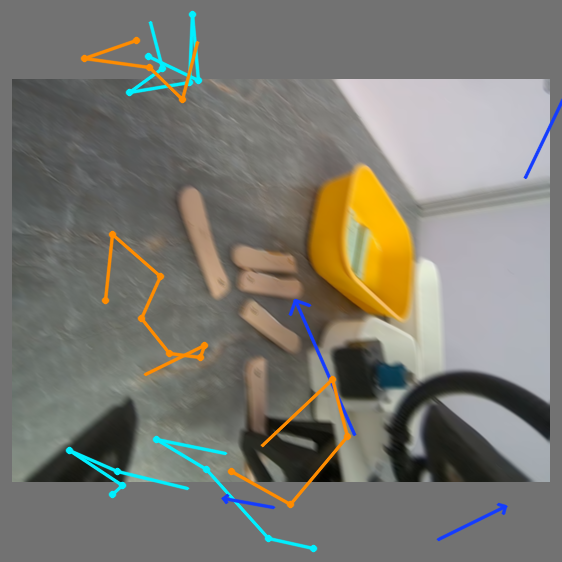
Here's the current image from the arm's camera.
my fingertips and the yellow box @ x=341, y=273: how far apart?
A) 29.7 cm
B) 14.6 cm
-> A
